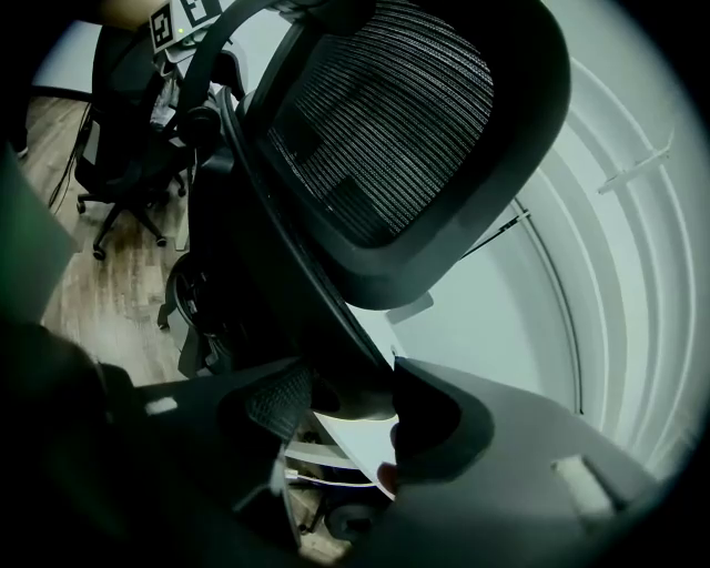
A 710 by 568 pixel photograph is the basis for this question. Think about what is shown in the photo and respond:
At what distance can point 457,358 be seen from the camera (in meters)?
0.91

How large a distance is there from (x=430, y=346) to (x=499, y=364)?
1.598 ft

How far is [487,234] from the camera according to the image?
2.688ft

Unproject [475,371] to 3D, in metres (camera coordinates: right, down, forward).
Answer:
(0.759, 0.573, 0.858)

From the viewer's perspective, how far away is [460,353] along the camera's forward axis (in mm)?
900

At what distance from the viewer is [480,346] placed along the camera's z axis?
0.85 metres

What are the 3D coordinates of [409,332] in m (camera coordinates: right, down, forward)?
(0.311, 0.295, 0.918)

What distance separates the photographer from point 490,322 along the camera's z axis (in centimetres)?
82.4

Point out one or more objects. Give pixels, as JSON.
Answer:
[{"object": "frame bar", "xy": [334, 378]}]

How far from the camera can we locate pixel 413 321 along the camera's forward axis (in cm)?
90.7

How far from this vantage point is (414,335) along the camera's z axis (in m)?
0.92

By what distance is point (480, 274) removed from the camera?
2.766ft
